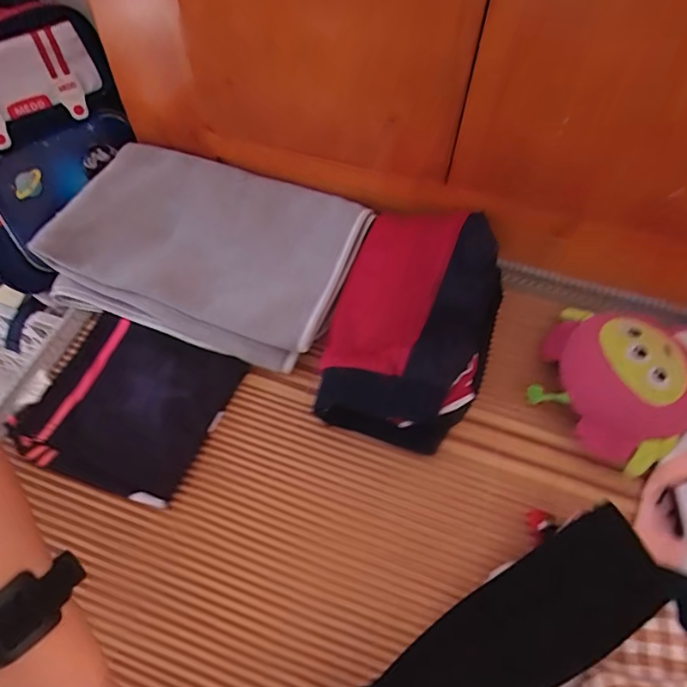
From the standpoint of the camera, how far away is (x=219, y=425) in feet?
1.885

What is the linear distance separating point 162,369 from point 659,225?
1.879 ft

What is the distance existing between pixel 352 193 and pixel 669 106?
1.152 ft

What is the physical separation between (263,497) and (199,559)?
0.085m

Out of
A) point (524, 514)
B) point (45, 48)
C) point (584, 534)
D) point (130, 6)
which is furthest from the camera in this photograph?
point (45, 48)

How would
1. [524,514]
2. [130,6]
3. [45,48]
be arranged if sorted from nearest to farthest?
[524,514], [130,6], [45,48]

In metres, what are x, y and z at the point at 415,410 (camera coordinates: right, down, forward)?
(0.075, 0.070, 0.533)

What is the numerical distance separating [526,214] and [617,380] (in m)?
0.223

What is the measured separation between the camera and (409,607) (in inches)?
19.05

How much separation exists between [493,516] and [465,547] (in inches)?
1.74

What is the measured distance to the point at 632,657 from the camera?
39.5 cm

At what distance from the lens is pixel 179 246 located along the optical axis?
0.664 m

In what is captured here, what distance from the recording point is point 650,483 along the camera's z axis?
541mm

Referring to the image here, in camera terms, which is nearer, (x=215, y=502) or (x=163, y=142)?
(x=215, y=502)

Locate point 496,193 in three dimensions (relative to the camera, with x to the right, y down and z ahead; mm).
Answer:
(182, -178, 607)

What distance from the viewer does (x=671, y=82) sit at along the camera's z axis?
387 mm

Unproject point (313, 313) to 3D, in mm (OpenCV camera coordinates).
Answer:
(-35, -35, 582)

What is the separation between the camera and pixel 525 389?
0.585 metres

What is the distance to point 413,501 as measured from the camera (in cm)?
53.5

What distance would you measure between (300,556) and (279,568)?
2.3cm

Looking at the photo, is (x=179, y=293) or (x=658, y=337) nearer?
(x=658, y=337)

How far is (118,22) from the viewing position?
24.22 inches

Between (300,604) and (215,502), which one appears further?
(215,502)
